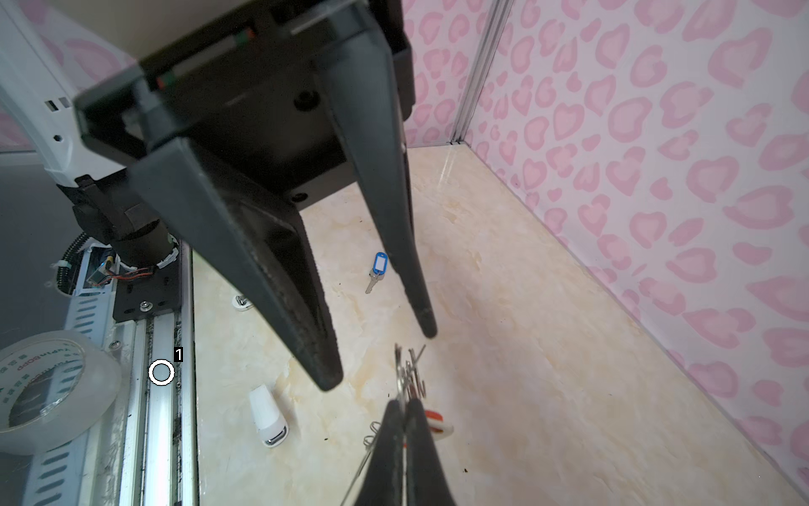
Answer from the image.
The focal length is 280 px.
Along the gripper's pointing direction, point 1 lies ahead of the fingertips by 18.6 centimetres.
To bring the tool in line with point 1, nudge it left.
